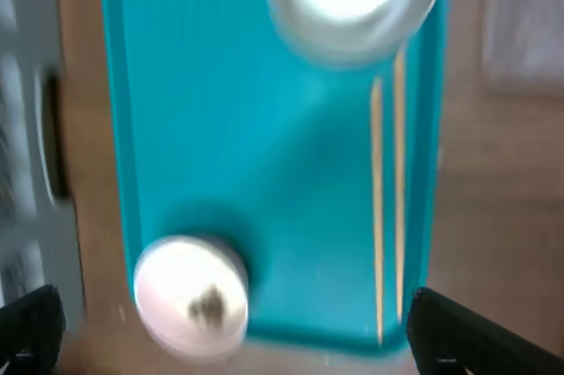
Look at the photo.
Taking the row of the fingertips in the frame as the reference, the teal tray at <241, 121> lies above it.
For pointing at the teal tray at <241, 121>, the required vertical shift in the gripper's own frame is down.
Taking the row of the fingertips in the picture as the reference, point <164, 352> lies below it.
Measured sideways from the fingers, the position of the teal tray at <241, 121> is 0.005 m right.
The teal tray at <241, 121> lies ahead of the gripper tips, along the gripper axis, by 0.266 m.
